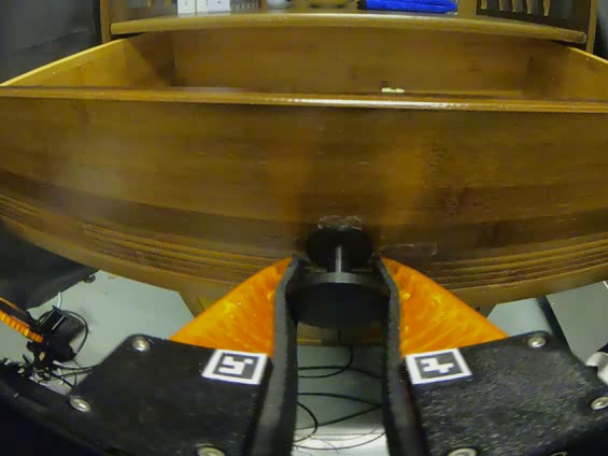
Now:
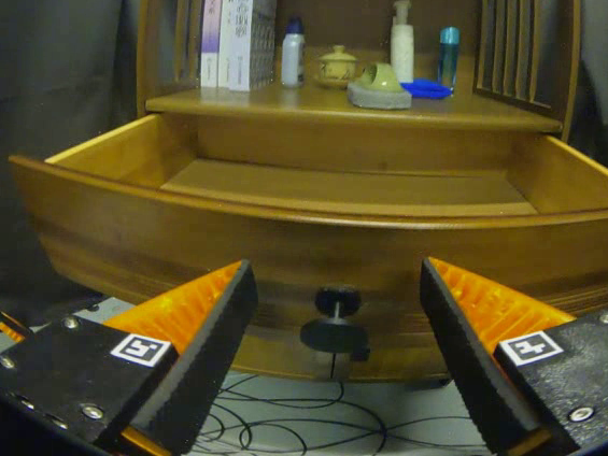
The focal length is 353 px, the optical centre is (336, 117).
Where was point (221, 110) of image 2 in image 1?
[196, 22]
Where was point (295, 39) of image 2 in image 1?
out of view
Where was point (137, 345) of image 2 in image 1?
on the gripper
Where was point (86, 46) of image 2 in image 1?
out of view
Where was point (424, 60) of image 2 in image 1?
out of view
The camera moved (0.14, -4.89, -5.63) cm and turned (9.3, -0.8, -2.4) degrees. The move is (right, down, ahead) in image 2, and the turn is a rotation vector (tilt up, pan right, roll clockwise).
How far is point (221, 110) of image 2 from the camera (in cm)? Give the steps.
Match in image 1: (196, 22)
Lens distortion: too large to triangulate
Depth by eye ≈ 39.0 cm
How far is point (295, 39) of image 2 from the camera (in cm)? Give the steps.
Match in image 1: out of view, so can't triangulate
Depth by eye ≈ 58.1 cm
